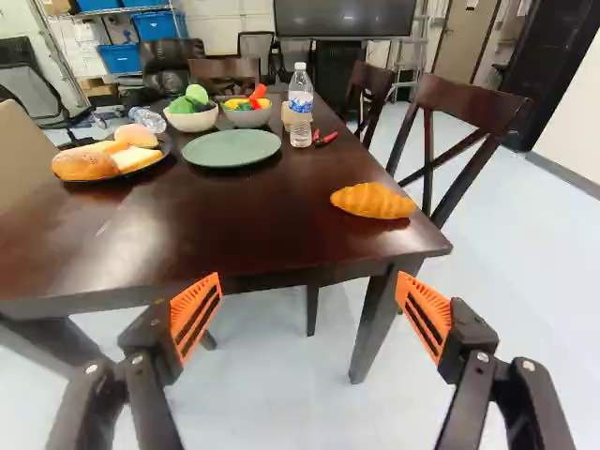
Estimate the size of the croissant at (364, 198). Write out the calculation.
Actual span ≈ 13.7 cm
Opposite edges: (332, 194), (414, 206)
Span in the image = √((414 - 332)² + (206 - 194)²) = 83 px
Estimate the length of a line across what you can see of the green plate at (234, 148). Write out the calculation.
Actual span ≈ 24.7 cm
Opposite edges: (183, 148), (278, 148)
Span in the image = 278 - 183 = 95 px
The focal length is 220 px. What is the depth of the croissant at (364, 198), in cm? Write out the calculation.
Distance = focal length · actual span / span in the image = 220 · 13.7 / 83 = 36.3 cm
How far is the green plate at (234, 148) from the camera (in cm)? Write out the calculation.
Distance = focal length · actual span / span in the image = 220 · 24.7 / 95 = 57.2 cm
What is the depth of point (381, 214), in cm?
37.4
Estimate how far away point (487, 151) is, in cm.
52.2
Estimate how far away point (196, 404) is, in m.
0.732
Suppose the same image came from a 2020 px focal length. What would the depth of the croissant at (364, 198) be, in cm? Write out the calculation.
Distance = focal length · actual span / span in the image = 2020 · 13.7 / 83 = 333.4 cm
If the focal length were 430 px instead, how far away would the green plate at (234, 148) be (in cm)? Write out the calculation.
Distance = focal length · actual span / span in the image = 430 · 24.7 / 95 = 111.8 cm
